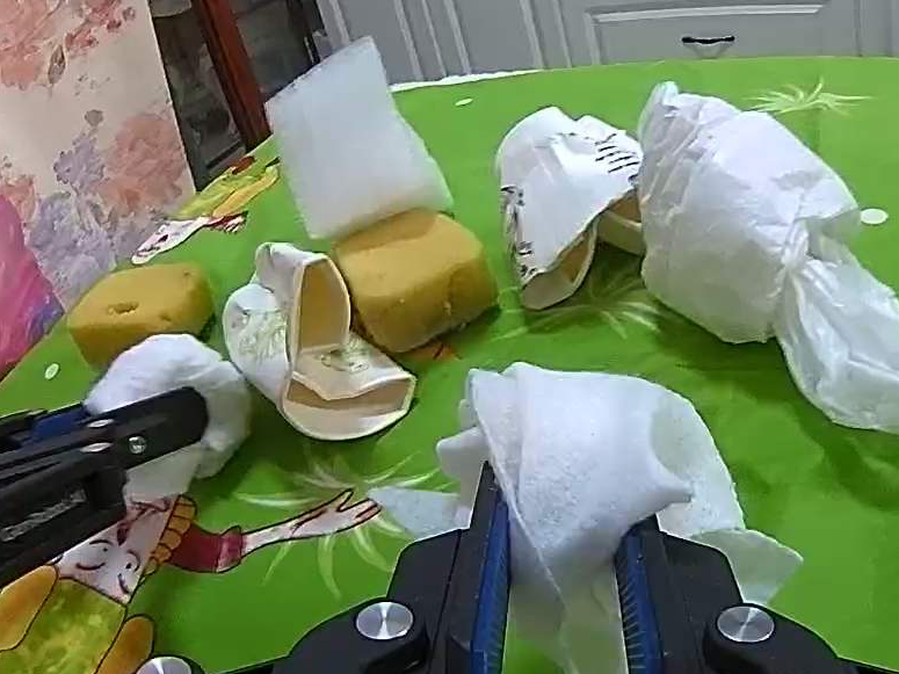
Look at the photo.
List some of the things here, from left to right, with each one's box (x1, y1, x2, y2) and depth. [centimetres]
yellow sponge: [67, 263, 213, 368], 28.7 cm
white plastic bag: [266, 38, 451, 242], 26.8 cm
yellow sponge: [332, 210, 496, 355], 25.0 cm
crumpled paper cup: [496, 108, 643, 310], 25.5 cm

